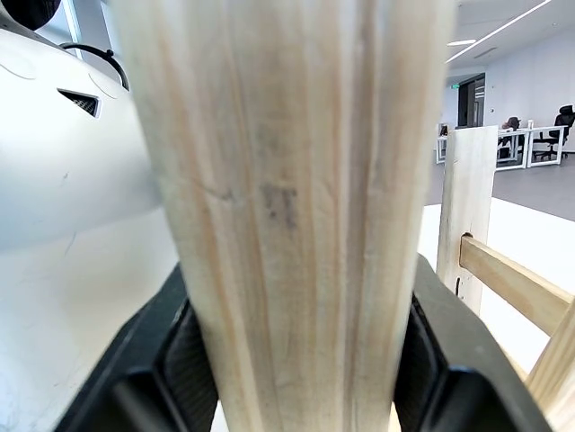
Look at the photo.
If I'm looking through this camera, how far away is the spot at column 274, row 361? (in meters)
The camera is 0.062 m from the spot at column 274, row 361.
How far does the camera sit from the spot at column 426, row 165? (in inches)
Maybe 2.0 in.
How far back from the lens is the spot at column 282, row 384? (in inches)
About 2.6 in from the camera.
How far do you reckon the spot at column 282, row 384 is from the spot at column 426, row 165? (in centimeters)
Around 5.8 cm.
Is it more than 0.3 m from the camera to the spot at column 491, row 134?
no
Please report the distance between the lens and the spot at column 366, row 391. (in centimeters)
It's 6.5 cm away.
